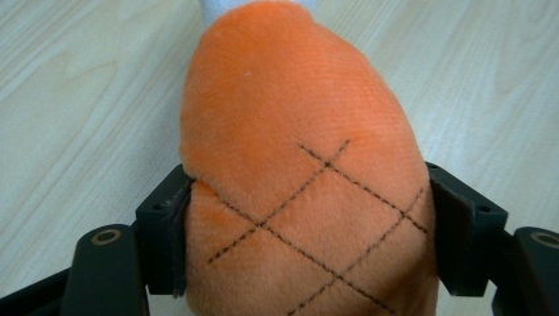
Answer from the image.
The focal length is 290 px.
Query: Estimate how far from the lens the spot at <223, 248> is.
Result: 6.1cm
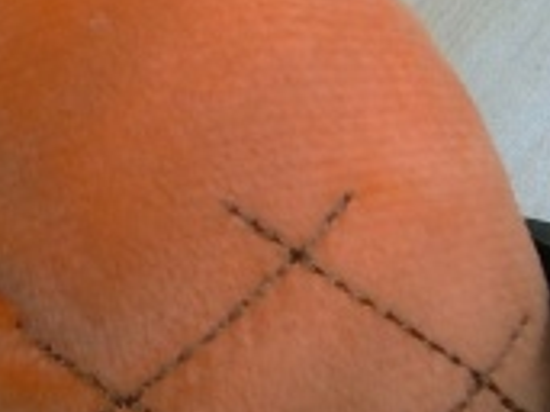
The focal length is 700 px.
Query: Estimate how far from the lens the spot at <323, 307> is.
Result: 6.1cm
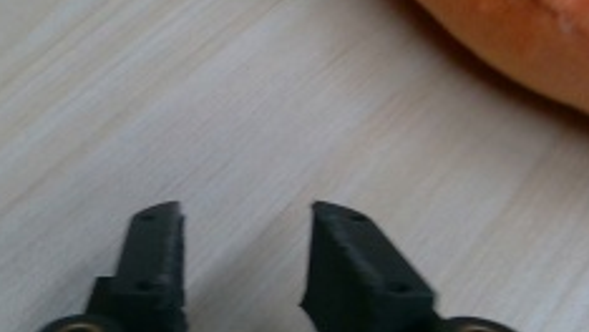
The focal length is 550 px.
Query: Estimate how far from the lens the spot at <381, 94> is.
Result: 15.7cm
